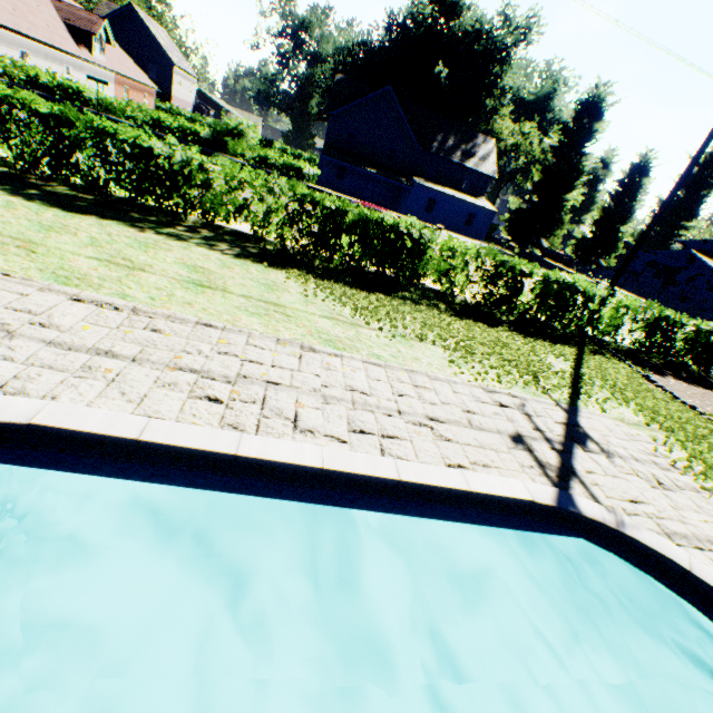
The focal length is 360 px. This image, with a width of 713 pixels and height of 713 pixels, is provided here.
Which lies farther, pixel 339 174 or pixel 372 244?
pixel 339 174

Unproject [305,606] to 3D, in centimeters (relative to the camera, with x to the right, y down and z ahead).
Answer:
(-69, 338, 482)

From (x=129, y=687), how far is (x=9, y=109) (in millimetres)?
11201

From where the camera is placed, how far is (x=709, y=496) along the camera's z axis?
5.48 m

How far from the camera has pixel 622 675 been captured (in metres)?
4.57

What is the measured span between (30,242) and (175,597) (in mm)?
5916

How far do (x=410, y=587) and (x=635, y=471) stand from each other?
3.89 metres

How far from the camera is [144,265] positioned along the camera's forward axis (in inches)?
253

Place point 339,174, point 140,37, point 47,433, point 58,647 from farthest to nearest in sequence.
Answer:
point 140,37, point 339,174, point 58,647, point 47,433

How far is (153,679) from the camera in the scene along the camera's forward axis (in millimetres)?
4082

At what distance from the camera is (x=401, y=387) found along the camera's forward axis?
551 centimetres

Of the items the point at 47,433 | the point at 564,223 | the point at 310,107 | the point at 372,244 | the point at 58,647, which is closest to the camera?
the point at 47,433

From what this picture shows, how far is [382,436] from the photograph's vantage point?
431 cm

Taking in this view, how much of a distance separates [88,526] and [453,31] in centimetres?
6391

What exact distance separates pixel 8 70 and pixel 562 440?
105 feet

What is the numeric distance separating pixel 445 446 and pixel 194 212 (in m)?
9.02

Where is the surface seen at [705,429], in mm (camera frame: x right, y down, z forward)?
(7975, 1666, 8141)

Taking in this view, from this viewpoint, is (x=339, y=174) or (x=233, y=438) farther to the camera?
(x=339, y=174)

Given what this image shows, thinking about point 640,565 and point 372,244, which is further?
point 372,244

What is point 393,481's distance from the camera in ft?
12.2

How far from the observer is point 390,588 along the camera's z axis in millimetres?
4816

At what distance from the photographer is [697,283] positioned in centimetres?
4162

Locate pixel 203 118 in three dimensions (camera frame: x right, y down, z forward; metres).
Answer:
(-20.32, -31.55, 47.28)
